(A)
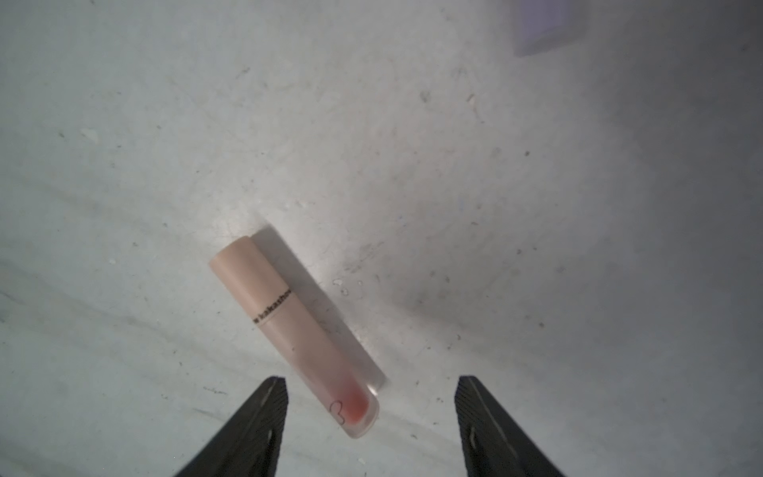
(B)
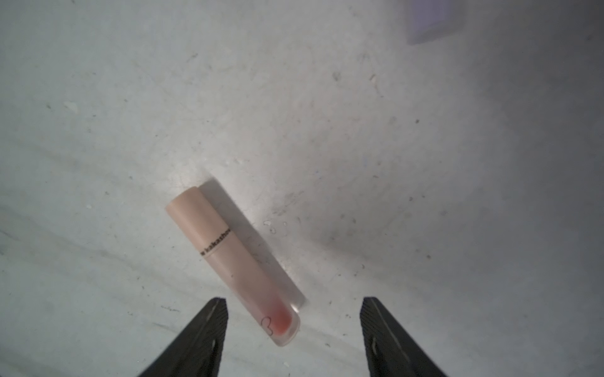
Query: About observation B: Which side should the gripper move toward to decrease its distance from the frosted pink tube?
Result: Left
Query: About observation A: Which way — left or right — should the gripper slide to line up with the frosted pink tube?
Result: Left
